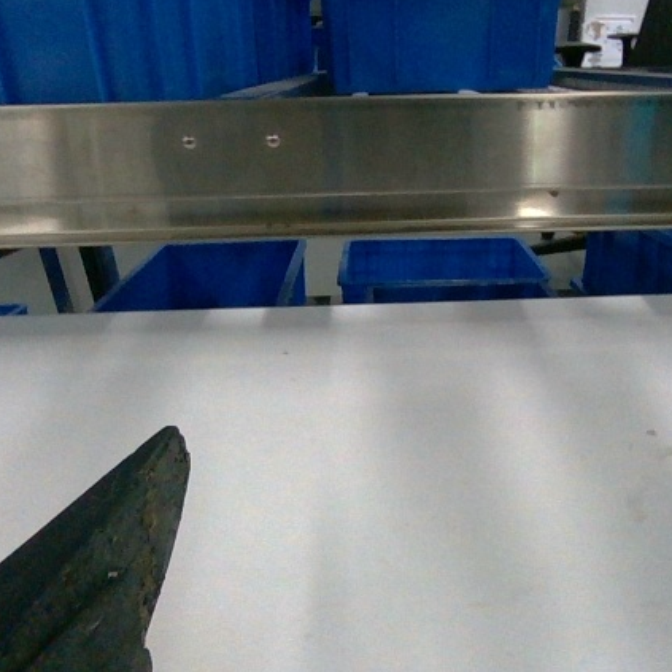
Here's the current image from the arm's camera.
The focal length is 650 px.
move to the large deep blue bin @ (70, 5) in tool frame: Left 8.6 in, then up 1.2 in, then forward 14.9 in.
